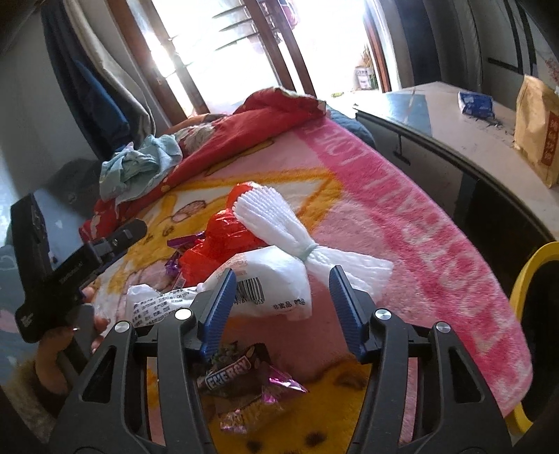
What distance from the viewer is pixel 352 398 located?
0.348 ft

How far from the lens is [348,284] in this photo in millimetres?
97

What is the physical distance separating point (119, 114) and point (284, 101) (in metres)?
1.030

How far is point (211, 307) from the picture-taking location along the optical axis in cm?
8.5

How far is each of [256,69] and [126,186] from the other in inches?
51.99

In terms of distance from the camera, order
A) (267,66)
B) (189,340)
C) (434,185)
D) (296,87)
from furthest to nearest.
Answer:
(296,87)
(267,66)
(434,185)
(189,340)

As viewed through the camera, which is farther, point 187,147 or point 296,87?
point 296,87

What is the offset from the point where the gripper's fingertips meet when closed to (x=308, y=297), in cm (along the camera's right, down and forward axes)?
(1.8, 1.3, 0.7)

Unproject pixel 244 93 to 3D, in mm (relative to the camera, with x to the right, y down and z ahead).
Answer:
(-258, -956, 1378)

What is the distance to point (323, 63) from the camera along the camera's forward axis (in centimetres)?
191.3

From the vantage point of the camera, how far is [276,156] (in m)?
0.380

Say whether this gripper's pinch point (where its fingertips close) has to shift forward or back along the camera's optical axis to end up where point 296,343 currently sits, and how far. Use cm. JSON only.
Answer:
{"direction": "forward", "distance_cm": 2.3}

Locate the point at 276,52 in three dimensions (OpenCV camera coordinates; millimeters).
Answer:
(-19, -1177, 1156)

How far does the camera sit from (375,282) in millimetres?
132

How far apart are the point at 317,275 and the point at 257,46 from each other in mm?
1640

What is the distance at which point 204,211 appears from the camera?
1.102 ft

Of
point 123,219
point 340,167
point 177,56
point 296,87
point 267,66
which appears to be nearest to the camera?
point 340,167

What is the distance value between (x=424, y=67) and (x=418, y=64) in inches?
3.02

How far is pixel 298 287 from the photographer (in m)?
0.135

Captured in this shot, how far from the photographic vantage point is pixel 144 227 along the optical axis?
0.560 ft

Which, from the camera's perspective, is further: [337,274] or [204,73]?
[204,73]

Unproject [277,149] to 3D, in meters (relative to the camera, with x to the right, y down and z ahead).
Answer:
(-0.003, -0.139, 0.398)

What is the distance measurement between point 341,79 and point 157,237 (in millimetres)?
2874

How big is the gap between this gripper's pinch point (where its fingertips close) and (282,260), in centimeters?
2.2

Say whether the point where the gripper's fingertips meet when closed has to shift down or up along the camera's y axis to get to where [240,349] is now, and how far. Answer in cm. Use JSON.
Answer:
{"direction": "down", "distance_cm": 7.2}

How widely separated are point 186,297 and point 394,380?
14.4cm

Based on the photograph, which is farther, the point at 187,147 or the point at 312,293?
the point at 187,147
